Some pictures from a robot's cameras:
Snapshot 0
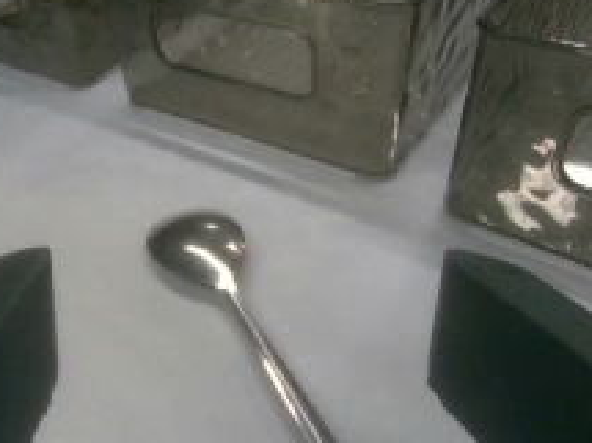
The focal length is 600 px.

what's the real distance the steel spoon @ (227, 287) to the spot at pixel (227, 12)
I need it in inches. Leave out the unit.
4
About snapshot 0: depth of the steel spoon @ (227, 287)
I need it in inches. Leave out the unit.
9
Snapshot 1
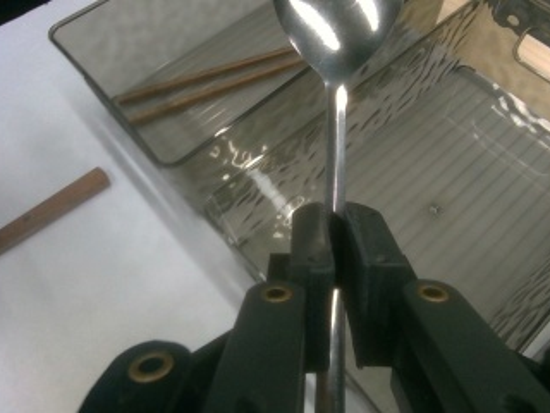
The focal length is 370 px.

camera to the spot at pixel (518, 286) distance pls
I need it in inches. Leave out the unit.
9
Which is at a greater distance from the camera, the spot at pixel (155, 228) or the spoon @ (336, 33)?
spot at pixel (155, 228)
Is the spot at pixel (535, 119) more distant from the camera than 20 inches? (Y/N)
N
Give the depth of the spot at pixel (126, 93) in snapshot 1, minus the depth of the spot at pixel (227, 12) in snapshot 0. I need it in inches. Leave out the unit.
3
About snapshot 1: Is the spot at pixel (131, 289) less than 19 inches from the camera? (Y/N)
Y
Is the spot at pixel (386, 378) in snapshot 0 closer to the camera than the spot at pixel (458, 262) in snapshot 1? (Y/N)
Y
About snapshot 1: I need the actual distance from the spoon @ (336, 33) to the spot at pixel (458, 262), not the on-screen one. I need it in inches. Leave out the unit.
8
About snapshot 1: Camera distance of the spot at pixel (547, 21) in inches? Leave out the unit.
10
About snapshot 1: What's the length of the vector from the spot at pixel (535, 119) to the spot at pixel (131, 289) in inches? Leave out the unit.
13
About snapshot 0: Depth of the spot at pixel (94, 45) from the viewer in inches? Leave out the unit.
13
